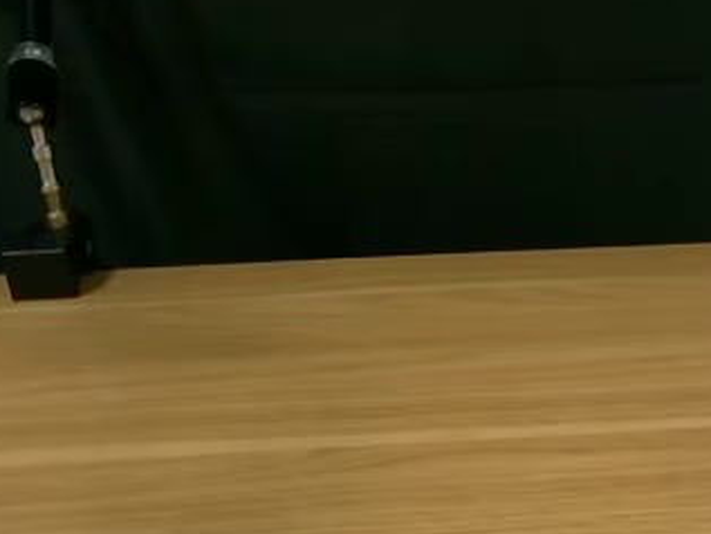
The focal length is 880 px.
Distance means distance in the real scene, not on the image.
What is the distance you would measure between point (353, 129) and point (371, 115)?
18 mm

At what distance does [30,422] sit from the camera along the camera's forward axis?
0.451 m

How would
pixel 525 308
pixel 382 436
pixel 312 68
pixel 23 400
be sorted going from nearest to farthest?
pixel 382 436, pixel 23 400, pixel 525 308, pixel 312 68

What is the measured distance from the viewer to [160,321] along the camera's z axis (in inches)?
21.79

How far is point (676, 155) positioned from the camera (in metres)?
0.720

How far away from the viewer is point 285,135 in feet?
2.369

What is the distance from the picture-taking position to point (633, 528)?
34.5 centimetres

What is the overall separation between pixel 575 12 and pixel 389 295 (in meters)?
0.282

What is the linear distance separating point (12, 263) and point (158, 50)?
21.2 centimetres

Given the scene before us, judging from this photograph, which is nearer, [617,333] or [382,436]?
[382,436]

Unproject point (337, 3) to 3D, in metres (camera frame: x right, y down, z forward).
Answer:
(-0.012, -0.197, 0.686)

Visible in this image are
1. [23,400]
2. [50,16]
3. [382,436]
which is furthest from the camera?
[50,16]

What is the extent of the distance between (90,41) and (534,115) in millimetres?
350

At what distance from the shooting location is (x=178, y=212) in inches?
29.50

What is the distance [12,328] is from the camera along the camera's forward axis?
556mm

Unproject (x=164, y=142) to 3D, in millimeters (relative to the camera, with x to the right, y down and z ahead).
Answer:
(-153, -99, 728)

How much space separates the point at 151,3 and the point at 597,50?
34.3 centimetres

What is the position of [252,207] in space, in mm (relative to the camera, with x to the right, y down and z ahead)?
(-85, -48, 743)

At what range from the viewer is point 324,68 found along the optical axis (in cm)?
70.1

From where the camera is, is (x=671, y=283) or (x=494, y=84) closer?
(x=671, y=283)

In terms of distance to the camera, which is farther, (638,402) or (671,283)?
(671,283)

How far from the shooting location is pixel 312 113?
71.4 cm

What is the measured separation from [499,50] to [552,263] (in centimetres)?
19.0
